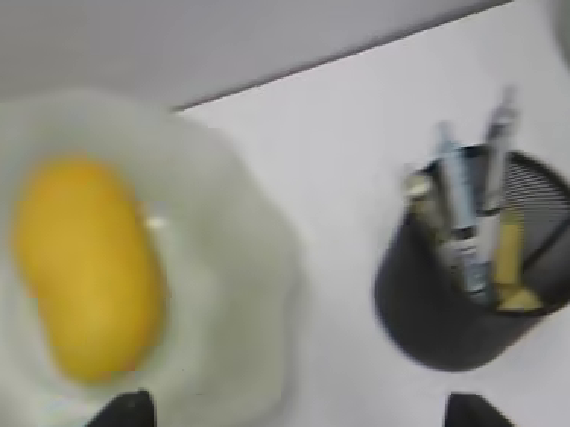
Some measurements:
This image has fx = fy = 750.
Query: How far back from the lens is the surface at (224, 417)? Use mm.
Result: 321 mm
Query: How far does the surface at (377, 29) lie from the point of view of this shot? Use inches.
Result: 18.9 in
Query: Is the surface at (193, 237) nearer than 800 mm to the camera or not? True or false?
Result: true
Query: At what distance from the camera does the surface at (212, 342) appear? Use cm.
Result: 36.8 cm
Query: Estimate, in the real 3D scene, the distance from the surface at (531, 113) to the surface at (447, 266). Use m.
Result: 0.194 m
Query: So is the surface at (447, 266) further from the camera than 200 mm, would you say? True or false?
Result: true
